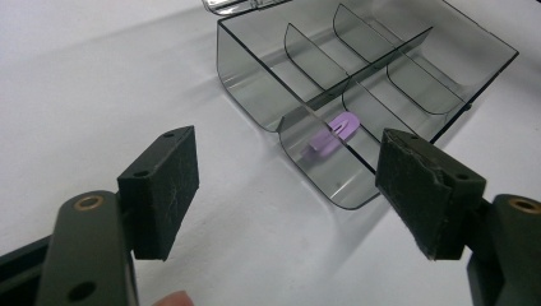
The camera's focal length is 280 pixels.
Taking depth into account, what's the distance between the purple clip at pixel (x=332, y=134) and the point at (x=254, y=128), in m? 0.062 m
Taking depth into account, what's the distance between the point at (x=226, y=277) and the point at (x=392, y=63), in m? 0.201 m
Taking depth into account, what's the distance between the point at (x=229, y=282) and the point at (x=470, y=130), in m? 0.216 m
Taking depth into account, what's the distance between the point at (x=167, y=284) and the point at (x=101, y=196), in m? 0.068 m
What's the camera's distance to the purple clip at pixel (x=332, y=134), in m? The camera is 0.126 m from the purple clip at pixel (x=332, y=134).
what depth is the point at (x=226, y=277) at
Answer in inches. It's 5.0 in away.
